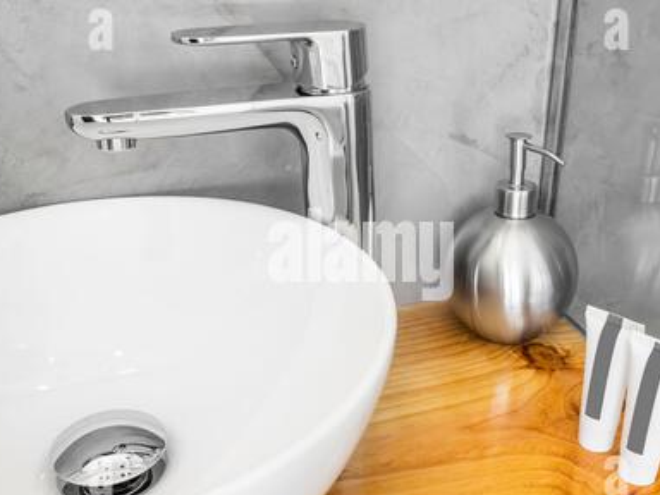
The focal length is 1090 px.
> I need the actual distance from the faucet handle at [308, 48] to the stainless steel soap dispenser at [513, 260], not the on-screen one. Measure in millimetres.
~213 mm
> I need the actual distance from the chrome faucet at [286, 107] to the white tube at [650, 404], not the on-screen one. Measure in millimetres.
~308 mm
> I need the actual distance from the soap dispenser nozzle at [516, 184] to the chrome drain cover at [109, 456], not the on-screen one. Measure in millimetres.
~350 mm
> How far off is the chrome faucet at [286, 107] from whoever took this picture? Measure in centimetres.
~73.8 cm
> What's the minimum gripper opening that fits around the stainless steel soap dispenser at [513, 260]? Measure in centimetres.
~9.2 cm
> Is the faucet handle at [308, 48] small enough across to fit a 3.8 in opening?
yes
